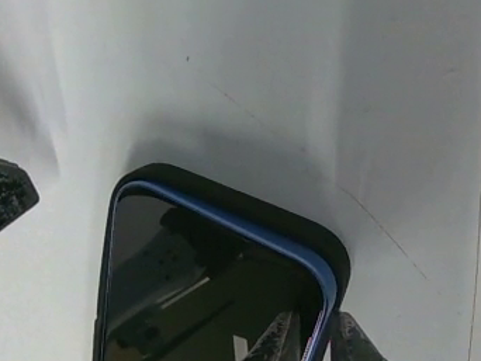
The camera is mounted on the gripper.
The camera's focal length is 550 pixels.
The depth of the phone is 0.163 metres.
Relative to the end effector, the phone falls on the left.
